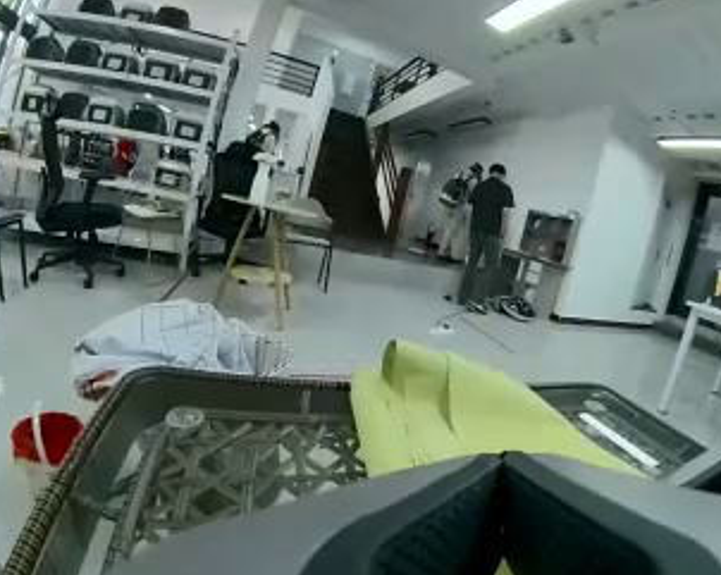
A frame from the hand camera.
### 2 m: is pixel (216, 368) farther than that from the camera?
no

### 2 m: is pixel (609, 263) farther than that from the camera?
yes

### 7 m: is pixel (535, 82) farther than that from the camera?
no

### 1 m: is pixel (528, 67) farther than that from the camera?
yes

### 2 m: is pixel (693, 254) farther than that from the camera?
yes

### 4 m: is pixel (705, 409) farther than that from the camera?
no

